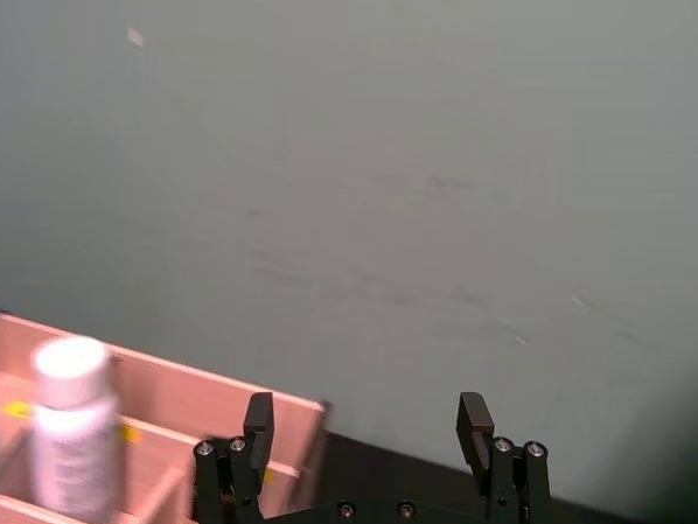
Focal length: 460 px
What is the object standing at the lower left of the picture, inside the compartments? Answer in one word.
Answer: Bottle
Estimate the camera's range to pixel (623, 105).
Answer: 363 millimeters.
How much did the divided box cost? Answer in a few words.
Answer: Can't tell from the photo.
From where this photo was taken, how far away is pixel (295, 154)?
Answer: 426 millimeters.
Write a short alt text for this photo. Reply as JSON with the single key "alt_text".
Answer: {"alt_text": "Two black gripper fingers in front of a plain grey surface, with a white-capped container in a pinkish divided box"}
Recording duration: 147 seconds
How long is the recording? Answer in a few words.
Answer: 147 seconds
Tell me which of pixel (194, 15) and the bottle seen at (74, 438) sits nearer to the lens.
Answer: The bottle seen at (74, 438).
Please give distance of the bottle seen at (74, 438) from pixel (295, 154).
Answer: 284 millimeters.
